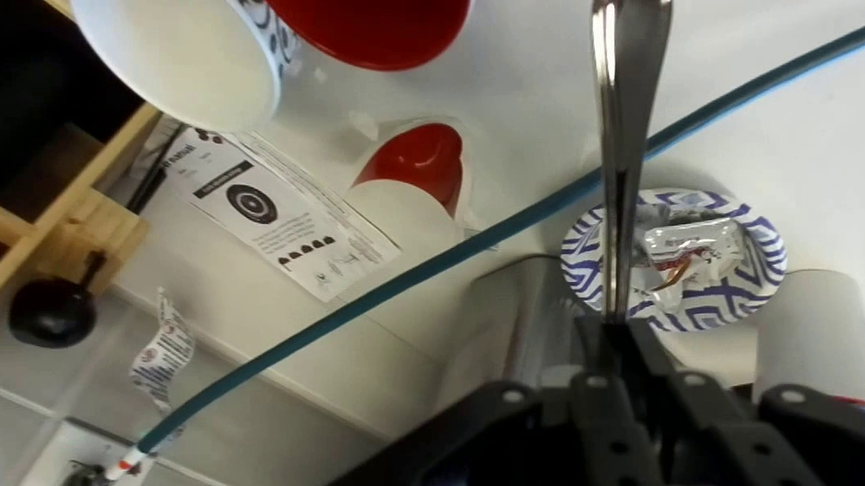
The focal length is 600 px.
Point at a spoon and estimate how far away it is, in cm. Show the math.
Position in the image: (51, 309)
Edge pixels: (51, 279), (80, 340)
Span in pixels = sqrt((80 - 51)**2 + (340 - 279)**2) = 68 px
Real span ~ 4.3 cm
Distance = focal length * real span / span in pixels = 600 * 4.3 / 68 = 37.9 cm
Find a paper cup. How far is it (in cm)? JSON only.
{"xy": [199, 53], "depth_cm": 25.7}
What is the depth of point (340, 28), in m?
0.246
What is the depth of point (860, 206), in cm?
37.7
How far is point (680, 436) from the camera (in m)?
0.116
